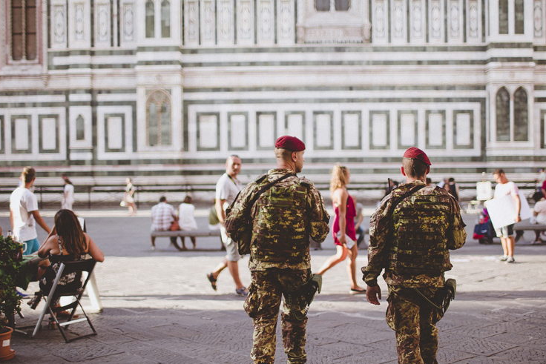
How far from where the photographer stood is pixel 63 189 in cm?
2134

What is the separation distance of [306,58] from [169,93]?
4932mm

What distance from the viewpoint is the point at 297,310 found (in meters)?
3.70

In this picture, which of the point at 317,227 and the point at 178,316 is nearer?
the point at 317,227

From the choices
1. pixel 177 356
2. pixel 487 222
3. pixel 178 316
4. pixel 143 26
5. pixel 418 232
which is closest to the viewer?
pixel 418 232

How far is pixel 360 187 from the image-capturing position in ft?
69.4

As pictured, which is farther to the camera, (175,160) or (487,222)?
(175,160)

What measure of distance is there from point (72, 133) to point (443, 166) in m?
13.2

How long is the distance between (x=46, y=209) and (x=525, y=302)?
17541 mm

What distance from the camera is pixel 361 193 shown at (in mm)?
21149

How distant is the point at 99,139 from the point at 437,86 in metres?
12.1

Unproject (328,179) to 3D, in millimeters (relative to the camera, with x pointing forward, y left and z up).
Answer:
(21323, -1965, 104)

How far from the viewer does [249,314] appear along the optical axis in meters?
3.62

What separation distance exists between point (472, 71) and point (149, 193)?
12.1 m

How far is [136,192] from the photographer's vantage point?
20.9 metres

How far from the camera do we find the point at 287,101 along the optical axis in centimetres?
2131

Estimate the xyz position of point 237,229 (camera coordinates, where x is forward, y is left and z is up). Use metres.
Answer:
(3.77, 0.22, -0.30)

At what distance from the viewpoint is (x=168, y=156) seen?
20967 mm

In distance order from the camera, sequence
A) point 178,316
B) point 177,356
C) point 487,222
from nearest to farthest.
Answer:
point 177,356 < point 178,316 < point 487,222

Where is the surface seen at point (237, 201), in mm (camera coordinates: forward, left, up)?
(3808, 228, -123)

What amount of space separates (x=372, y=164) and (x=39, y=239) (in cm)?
1234

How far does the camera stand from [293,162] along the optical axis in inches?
149

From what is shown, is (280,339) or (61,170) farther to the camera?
(61,170)
